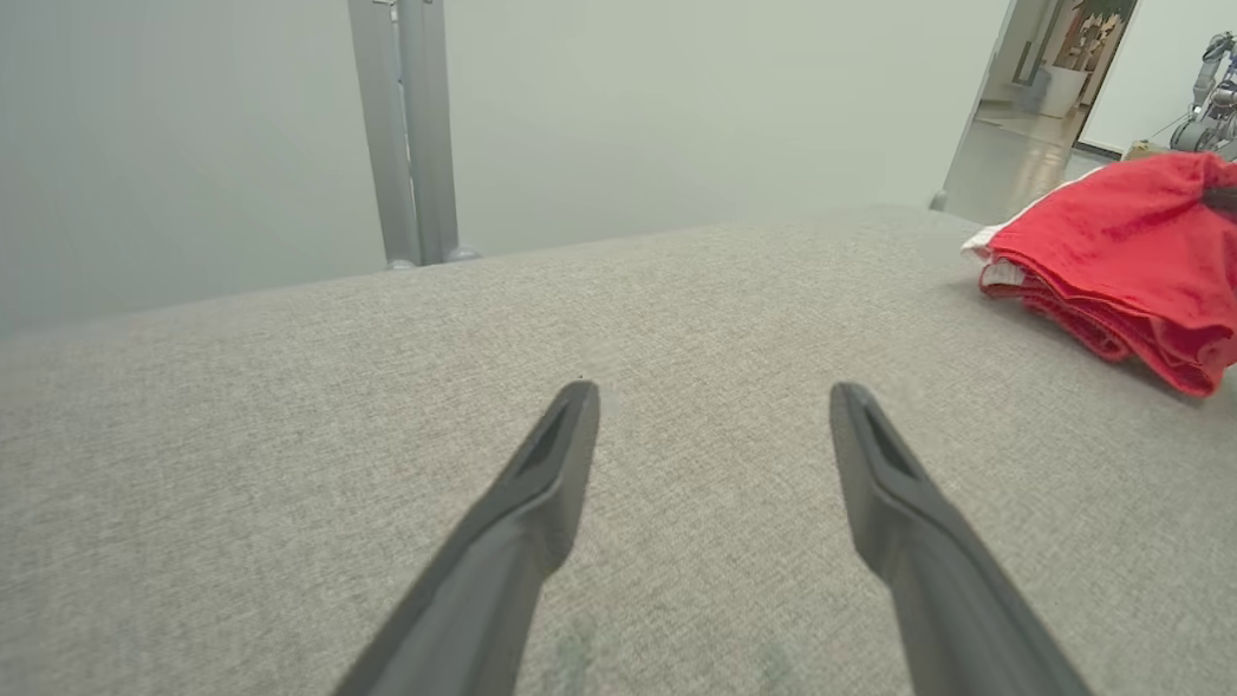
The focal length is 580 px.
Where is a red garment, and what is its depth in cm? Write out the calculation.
Location: (1182, 285)
Edge pixels: (1085, 177), (1230, 364)
Span in pixels = √((1230 − 1085)² + (364 − 177)²) = 237 px
True span ≈ 13.0 cm
Depth = focal length × true span / span in pixels = 580 × 13.0 / 237 = 31.8 cm
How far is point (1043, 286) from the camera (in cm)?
33.1
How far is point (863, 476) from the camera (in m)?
0.085
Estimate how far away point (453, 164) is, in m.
0.564
